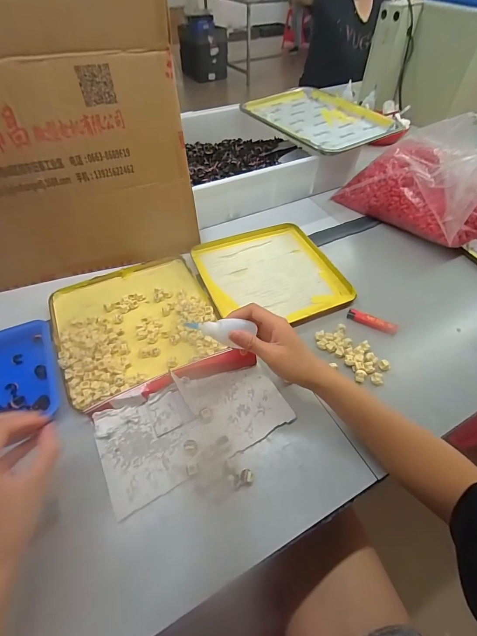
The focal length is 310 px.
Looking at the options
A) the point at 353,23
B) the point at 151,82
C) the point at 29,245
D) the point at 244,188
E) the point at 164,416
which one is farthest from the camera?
the point at 353,23

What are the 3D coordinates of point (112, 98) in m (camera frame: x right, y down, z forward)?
(-0.180, -0.315, 0.448)

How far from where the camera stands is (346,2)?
3.955 ft

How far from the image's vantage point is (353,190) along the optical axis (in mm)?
694

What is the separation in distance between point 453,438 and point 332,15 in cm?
163.6

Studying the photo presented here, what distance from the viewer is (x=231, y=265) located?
601 millimetres

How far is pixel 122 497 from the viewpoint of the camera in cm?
35.3

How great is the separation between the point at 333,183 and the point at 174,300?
0.499m

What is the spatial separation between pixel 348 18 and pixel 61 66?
1.376 metres

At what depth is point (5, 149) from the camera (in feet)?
1.426

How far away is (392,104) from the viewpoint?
3.151 ft

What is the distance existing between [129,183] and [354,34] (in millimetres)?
1363

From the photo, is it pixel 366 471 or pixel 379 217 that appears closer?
pixel 366 471

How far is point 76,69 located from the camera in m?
0.411

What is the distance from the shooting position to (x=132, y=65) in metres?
0.433

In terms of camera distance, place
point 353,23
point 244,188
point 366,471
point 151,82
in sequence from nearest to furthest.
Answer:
point 366,471
point 151,82
point 244,188
point 353,23

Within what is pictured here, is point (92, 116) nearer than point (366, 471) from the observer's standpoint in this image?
No

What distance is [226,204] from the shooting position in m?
0.663

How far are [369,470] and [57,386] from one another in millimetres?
416

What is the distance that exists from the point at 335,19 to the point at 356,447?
1610 mm

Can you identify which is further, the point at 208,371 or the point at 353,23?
the point at 353,23

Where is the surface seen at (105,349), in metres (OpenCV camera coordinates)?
(-0.197, 0.046, 0.464)

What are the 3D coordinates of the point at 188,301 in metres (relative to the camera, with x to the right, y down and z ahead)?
(-0.084, -0.028, 0.527)
